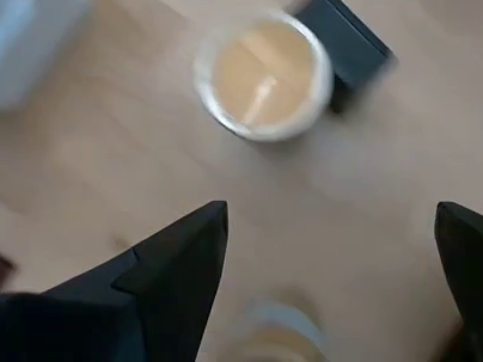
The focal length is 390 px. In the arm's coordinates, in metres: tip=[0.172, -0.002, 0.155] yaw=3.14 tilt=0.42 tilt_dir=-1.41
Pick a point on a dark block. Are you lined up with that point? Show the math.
Dark block: at (360, 53)
Going straight down, the gripper lands at: (326, 189)
Gap right in the picture ≈ 0.017 m
Gap up in the picture ≈ 0.074 m
Picture right, in the arm's axes = (cos(yaw), sin(yaw)) = (cos(3.14), sin(3.14)) = (-1.000, 0.002)
Picture up, in the arm's axes = (-sin(yaw), cos(yaw)) = (-0.002, -1.000)
Move = gap right × picture right + gap up × picture up = 0.017 × (-1.000, 0.002) + 0.074 × (-0.002, -1.000) = (-0.017, -0.074) m
New position = tip + move = (0.172, -0.002) + (-0.017, -0.074) = (0.155, -0.076) m
Distance to move = √((-0.017)² + (-0.074)²) = 0.076 m
Lined up (within 0.02 m)? 0.076 ≥ 0.02, so no
